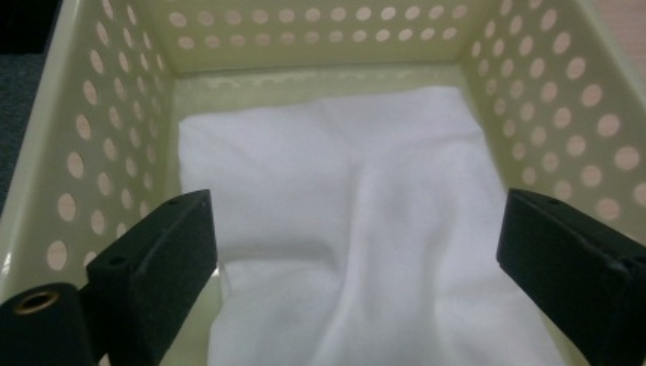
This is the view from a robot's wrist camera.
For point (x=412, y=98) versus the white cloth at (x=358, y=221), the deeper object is point (x=412, y=98).
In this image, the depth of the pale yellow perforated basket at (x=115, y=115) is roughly 0.136 m.
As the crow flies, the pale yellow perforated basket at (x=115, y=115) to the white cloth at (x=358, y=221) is 0.115 m.
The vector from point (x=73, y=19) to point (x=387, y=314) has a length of 0.164 m.
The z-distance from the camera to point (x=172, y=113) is 0.197 m.
